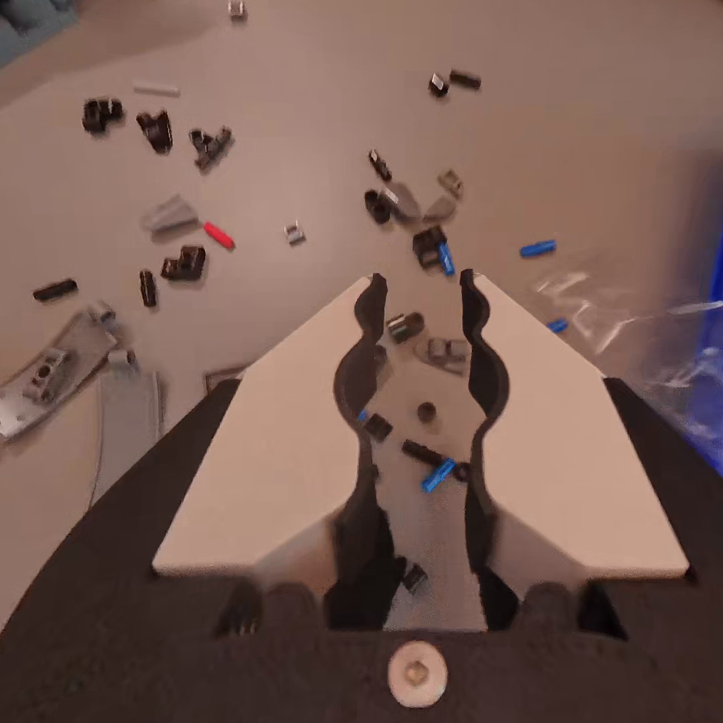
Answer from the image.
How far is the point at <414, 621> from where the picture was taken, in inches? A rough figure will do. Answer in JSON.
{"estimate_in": 7}
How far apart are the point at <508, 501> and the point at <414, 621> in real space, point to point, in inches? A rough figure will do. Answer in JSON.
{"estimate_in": 6}
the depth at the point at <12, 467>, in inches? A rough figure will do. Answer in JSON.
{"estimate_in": 9}
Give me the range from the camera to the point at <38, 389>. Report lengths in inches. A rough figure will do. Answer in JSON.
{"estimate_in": 9}
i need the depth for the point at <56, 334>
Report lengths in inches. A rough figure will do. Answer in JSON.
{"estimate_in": 9}
